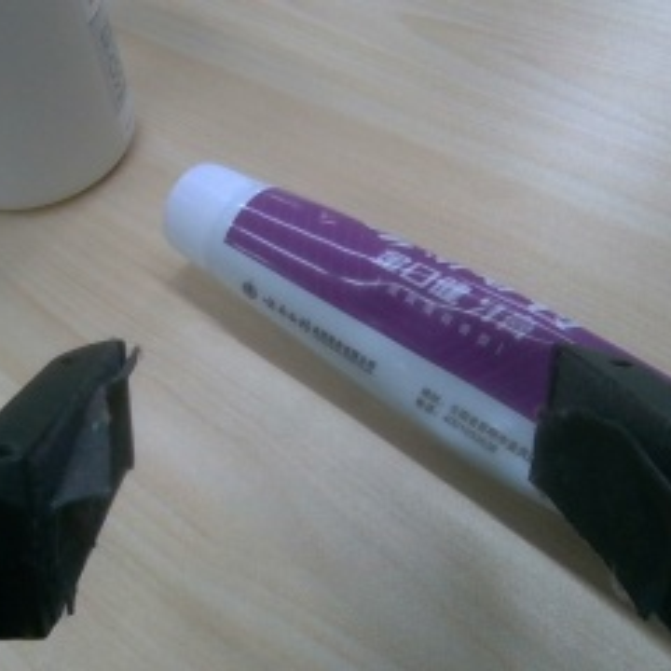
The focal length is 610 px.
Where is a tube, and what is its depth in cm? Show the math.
Location: (387, 308)
Endpoints: (341, 368), (415, 246)
Apparent span = √((415 - 341)² + (368 - 246)²) = 143 px
Actual span ≈ 3.3 cm
Depth = focal length · actual span / apparent span = 610 · 3.3 / 143 = 14.1 cm
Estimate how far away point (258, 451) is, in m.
0.15
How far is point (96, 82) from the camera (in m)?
0.18
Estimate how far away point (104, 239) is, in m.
0.19
